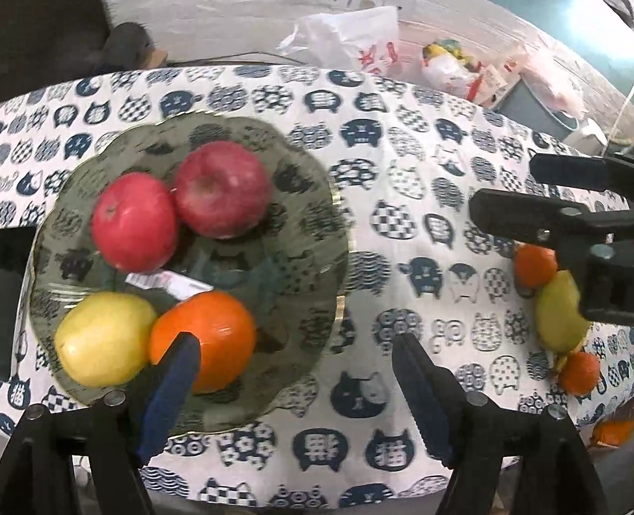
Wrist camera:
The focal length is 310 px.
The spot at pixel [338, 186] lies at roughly twenty-five centimetres from the camera.
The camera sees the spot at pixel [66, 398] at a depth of sixteen centimetres.
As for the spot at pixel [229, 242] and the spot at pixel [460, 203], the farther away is the spot at pixel [460, 203].
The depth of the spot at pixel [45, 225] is eighteen centimetres.
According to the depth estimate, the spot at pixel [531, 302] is twenty-seven centimetres from the camera.
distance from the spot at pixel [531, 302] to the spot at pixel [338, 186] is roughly twenty-four centimetres
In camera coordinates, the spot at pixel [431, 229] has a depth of twenty-five centimetres.
